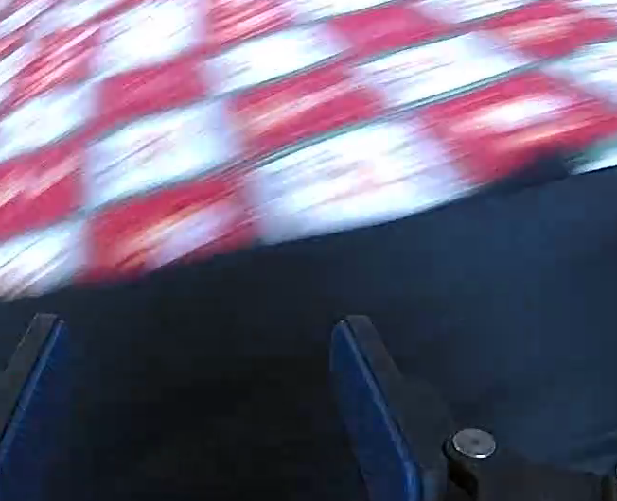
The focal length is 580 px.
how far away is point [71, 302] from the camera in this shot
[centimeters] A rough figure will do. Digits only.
26

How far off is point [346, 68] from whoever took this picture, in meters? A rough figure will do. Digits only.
0.38

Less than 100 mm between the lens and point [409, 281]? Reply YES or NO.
NO

